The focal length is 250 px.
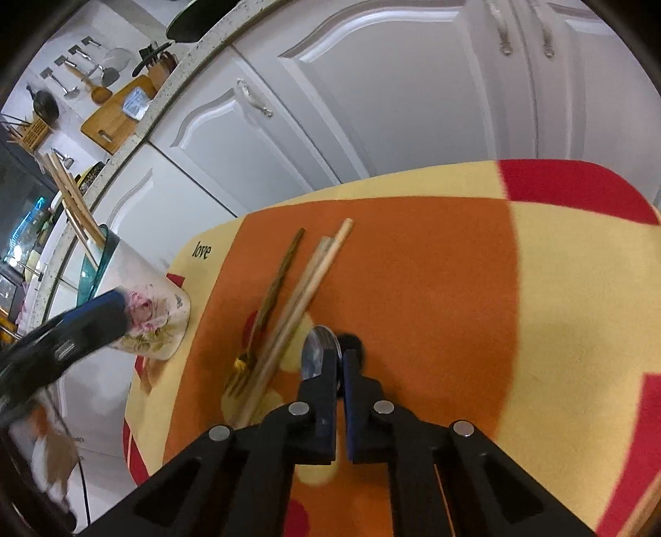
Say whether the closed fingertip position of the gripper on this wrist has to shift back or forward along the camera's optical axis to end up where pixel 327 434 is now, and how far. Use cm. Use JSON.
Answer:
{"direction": "back", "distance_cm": 5.7}

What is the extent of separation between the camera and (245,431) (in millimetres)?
72

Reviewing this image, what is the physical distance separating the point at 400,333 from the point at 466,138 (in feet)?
1.40

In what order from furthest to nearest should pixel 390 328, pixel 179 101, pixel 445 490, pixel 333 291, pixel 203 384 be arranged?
1. pixel 179 101
2. pixel 203 384
3. pixel 333 291
4. pixel 390 328
5. pixel 445 490

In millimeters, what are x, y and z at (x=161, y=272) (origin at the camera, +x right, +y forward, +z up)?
(-508, 630, 62)

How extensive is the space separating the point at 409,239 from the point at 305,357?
3.73 inches

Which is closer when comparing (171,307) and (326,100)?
(171,307)

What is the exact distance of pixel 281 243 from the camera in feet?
0.71

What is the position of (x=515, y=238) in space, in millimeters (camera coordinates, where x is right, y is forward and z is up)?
(103, 114, 30)

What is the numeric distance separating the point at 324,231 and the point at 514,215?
138 millimetres

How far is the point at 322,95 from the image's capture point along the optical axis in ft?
1.17

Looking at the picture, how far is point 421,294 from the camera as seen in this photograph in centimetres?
13.2

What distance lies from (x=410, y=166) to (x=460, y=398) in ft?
1.61

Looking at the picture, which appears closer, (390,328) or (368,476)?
(368,476)

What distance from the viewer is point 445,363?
0.362ft

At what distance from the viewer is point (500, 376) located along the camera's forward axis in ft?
0.31

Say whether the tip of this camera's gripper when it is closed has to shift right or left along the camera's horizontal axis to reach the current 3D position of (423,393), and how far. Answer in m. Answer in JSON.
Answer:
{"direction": "right", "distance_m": 0.042}

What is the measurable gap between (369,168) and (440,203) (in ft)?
1.36

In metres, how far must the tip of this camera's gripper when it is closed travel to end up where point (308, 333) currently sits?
0.03

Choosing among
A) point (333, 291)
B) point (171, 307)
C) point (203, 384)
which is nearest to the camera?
point (333, 291)

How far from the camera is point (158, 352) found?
0.744 ft

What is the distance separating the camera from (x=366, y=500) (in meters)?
0.10

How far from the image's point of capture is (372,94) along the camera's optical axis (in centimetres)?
33.3

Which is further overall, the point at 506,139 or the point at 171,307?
the point at 506,139

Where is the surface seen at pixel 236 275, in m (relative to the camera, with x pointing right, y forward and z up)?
(-0.092, 0.232, 0.017)

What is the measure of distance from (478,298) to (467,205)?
0.210ft

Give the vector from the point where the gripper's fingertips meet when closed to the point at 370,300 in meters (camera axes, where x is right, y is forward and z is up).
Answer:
(0.021, 0.019, 0.032)
